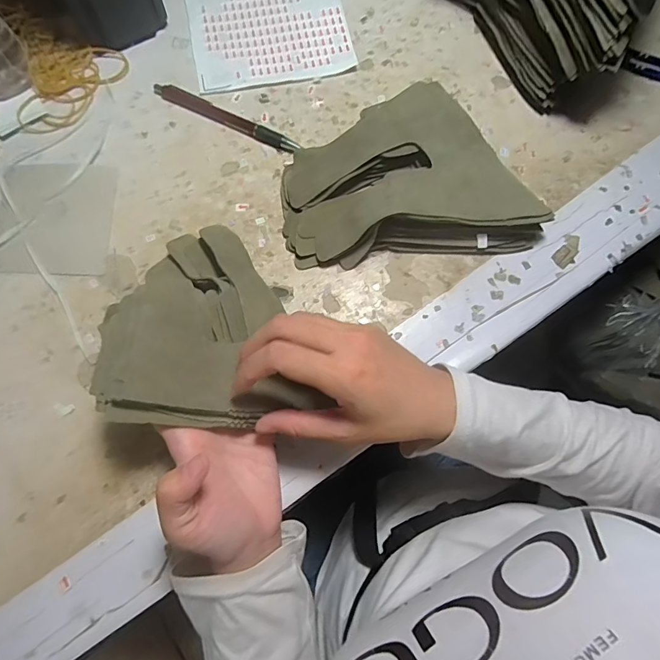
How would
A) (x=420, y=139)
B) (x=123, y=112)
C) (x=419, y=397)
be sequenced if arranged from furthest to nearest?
(x=123, y=112), (x=420, y=139), (x=419, y=397)

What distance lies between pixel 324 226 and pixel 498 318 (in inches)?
6.22

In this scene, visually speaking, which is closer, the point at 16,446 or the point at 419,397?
the point at 419,397

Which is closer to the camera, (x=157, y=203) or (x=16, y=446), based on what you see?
(x=16, y=446)

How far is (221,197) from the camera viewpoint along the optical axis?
1.214 feet

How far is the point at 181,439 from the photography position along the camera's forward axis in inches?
10.62

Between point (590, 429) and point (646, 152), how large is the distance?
0.849 feet

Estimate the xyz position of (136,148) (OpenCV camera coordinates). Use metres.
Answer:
(-0.168, -0.157, 0.378)

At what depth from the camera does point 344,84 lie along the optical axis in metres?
0.400

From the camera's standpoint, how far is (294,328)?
10.03 inches

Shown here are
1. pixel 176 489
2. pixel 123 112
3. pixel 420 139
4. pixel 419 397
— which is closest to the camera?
pixel 176 489

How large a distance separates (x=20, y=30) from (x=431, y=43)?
37.5 cm

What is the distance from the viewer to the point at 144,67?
1.302 ft

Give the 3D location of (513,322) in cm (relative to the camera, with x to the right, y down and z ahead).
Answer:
(14.7, -0.6, 34.7)

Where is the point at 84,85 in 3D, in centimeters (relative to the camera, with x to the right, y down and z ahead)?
(-22.0, -22.0, 39.1)

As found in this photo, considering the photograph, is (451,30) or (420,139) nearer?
(420,139)

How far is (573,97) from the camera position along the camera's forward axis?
0.385m

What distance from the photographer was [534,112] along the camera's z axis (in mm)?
391

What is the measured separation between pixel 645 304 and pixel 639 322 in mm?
23

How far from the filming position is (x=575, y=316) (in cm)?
51.9

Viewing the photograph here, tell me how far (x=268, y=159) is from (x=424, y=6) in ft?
0.724

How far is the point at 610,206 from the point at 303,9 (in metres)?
0.339

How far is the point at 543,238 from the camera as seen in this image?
0.365 meters
